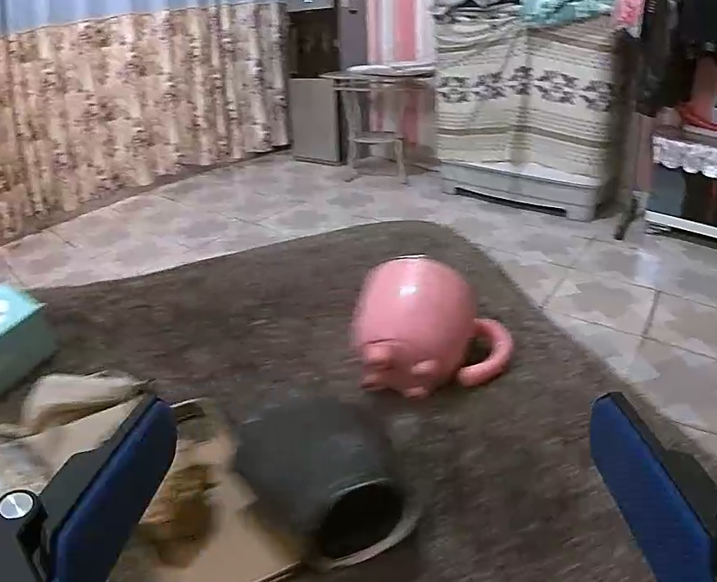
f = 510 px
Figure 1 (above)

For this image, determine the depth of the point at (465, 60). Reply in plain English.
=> That's 6.4 ft.
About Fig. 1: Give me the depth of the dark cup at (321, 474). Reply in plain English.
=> Maybe 0.7 ft.
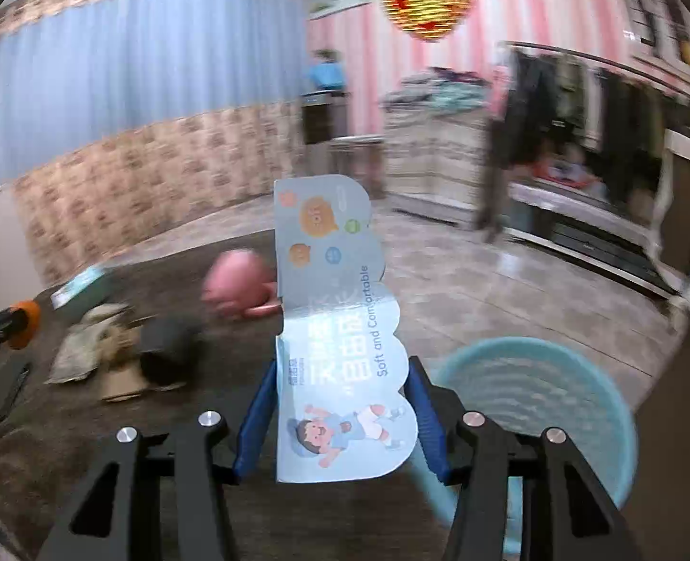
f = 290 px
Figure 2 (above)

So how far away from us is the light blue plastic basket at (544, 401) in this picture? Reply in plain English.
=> Roughly 1.0 ft from the viewpoint.
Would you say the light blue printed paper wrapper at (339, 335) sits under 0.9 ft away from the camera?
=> Yep
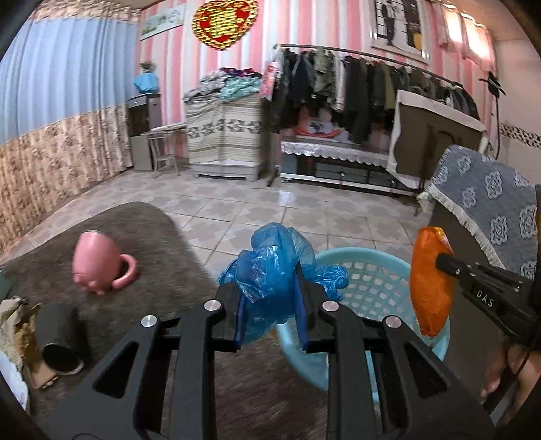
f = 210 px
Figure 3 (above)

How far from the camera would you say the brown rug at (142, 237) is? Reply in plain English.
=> Somewhere near 1.1 ft.
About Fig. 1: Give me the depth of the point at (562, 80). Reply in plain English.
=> Estimated at 5.7 ft.
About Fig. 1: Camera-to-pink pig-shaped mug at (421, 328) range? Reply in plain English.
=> The camera is 1.0 ft from the pink pig-shaped mug at (421, 328).
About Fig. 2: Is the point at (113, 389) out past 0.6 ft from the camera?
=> Yep
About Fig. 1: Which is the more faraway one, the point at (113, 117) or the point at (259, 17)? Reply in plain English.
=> The point at (259, 17) is farther.
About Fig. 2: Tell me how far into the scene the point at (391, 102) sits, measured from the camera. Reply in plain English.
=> 5.9 ft, roughly.
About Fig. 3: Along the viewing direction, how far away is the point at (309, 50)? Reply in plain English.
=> About 4.8 ft from the camera.
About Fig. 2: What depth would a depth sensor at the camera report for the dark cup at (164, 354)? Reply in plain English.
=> Approximately 0.8 ft.
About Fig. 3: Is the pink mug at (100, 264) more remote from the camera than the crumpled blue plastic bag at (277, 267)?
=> Yep
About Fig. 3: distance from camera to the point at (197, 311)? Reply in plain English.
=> 0.2 ft, roughly.
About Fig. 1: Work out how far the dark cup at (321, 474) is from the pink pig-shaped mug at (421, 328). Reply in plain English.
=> The distance is about 0.4 ft.
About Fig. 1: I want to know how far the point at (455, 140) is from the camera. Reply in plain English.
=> The camera is 7.0 ft from the point at (455, 140).
